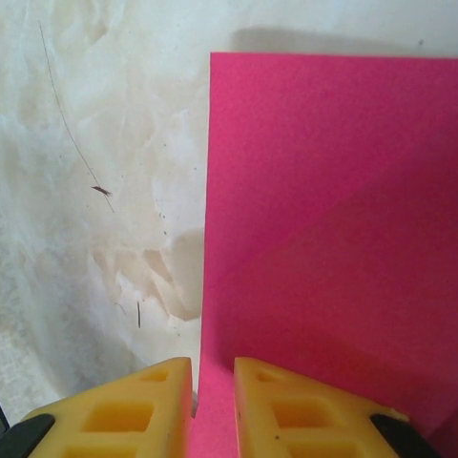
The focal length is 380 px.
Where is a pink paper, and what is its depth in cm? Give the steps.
Pixel: (361, 217)
Edges: (353, 57), (353, 391)
Apparent size = 391 − 57 = 334 px
Actual size ≈ 5.8 cm
Depth = focal length × actual size / apparent size = 380 × 5.8 / 334 = 6.6 cm
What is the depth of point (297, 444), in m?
0.057
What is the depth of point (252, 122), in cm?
7.2
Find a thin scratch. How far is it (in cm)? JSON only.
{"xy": [38, 21], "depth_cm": 13.4}
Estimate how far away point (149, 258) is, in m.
0.114
